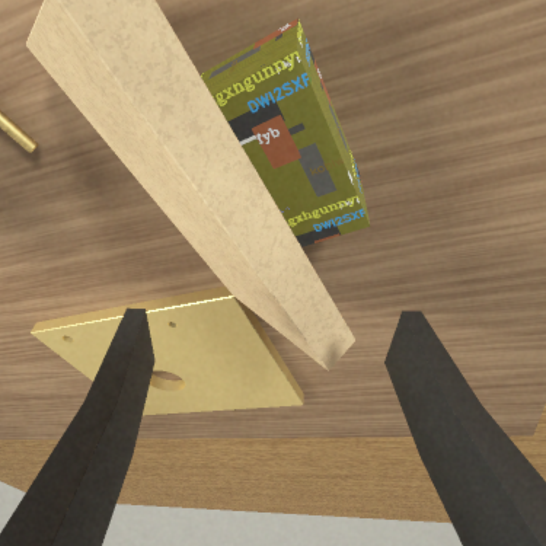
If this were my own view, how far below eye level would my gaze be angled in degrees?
roughly 43 degrees
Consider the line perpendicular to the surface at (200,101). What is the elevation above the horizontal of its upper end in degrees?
roughly 46 degrees
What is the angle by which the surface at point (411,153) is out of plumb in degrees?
roughly 90 degrees
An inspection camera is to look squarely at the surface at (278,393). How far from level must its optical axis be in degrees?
roughly 90 degrees
